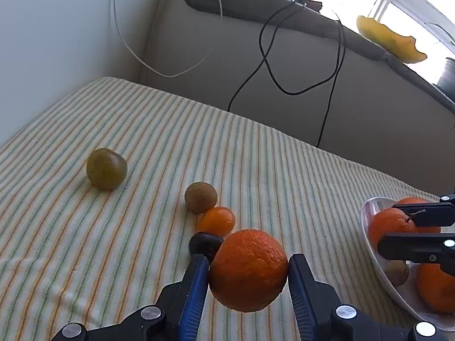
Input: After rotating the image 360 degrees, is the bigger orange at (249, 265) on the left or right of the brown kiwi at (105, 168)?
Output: right
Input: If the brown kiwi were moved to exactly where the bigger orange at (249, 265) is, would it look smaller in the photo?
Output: no
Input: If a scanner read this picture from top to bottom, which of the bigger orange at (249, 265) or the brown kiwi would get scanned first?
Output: the brown kiwi
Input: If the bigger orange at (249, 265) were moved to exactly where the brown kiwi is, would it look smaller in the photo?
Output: yes
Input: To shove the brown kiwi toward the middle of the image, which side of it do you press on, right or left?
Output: left
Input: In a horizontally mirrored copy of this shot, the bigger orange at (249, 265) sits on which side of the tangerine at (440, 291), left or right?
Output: right
